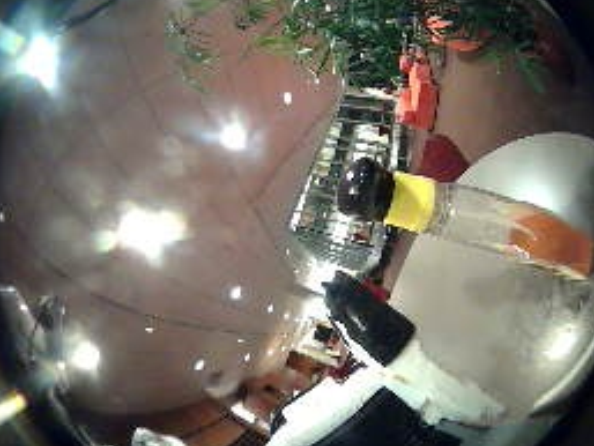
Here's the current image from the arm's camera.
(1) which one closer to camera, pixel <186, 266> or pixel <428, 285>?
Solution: Pretty sure it's pixel <428, 285>.
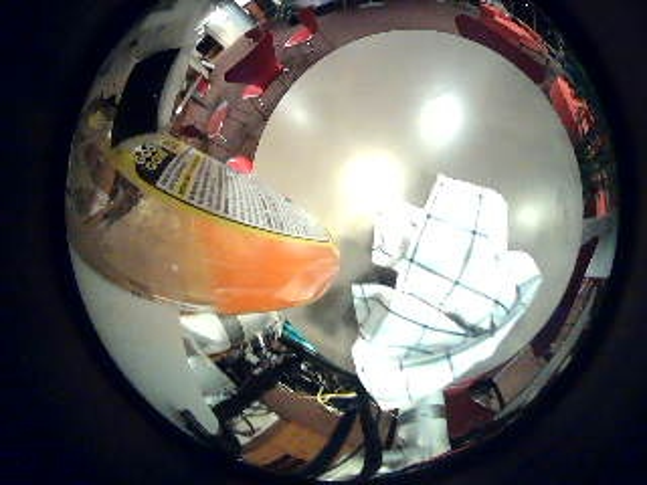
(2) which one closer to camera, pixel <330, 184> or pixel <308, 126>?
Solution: Pretty sure it's pixel <330, 184>.
